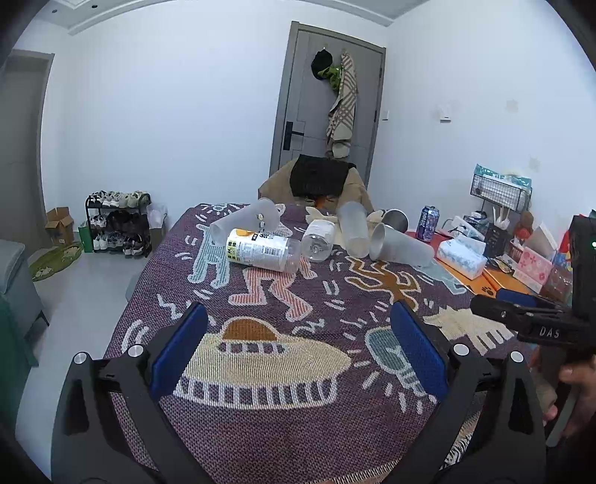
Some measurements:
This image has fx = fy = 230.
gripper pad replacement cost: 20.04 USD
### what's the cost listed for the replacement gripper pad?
20.04 USD

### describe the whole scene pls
Several clear containers and bottles lie on a purple patterned cloth, with dark gripper parts with blue pads in the foreground. To the right there's a cluttered area with a blue can, a pack of tissues or wipes and a wire basket, plus a hand holding a black device. Behind are white walls, a grey door with clothing hung on it and a small rack of shoes.

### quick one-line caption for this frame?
A wrist or gripper camera view of clear cups and bottles on a patterned purple cloth in a white-walled room.

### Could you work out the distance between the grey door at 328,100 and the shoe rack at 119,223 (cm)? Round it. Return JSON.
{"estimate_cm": 201}

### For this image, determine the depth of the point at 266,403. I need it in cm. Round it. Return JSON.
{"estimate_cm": 18}

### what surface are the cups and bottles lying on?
They're on a dark purple woven cloth with a pattern of figures and shapes.

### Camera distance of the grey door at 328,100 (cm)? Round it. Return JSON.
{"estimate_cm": 164}

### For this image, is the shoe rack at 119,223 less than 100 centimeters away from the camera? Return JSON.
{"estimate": false}

